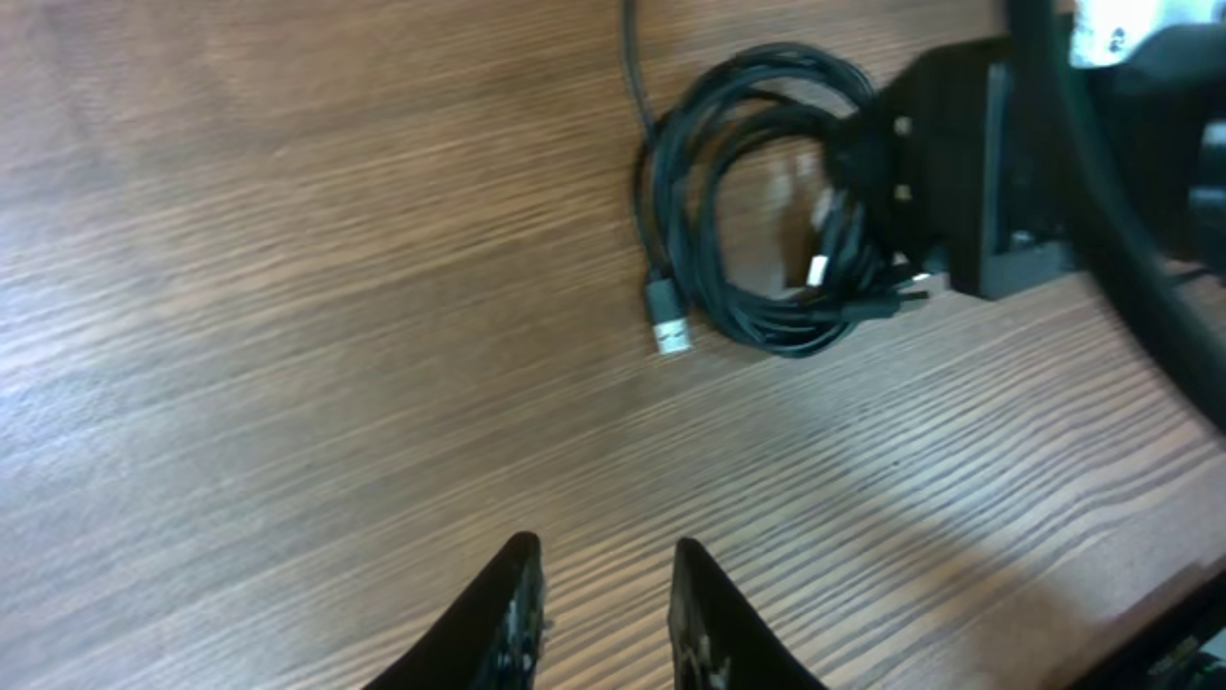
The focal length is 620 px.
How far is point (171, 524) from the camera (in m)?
0.199
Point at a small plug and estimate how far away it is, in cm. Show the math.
Location: (665, 307)
Edges: (659, 279), (677, 352)
Size in pixels = √((677 − 659)² + (352 − 279)²) = 75 px
Actual size ≈ 3.1 cm
Distance = focal length × actual size / size in pixels = 620 × 3.1 / 75 = 25.6 cm
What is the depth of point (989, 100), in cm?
15.5
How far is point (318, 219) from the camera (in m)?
0.207
